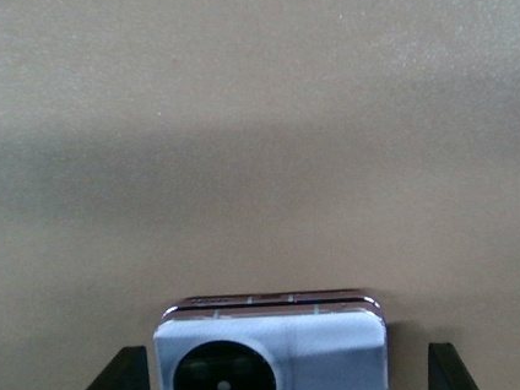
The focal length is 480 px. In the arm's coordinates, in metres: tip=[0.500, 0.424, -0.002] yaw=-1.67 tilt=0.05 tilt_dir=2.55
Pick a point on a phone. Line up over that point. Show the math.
Phone: at (275, 379)
Where the gripper would land: (289, 352)
Gap right in the image: about -0.003 m
Gap up in the image: about 0.002 m
Image right, in the arm's axes = (cos(yaw), sin(yaw)) = (cos(-1.67), sin(-1.67)) = (-0.099, -0.995)
Image up, in the arm's axes = (-sin(yaw), cos(yaw)) = (0.995, -0.099)
Move = gap right * image right + gap up * image up = -0.003 * (-0.099, -0.995) + 0.002 * (0.995, -0.099) = (0.002, 0.003) m
Goal = tip + move = (0.500, 0.424) + (0.002, 0.003) = (0.502, 0.427) m
Distance to move = sqrt(0.002^2 + 0.003^2) = 0.004 m
Lined up to begin with (within 0.02 m)? 0.004 < 0.02, so yes
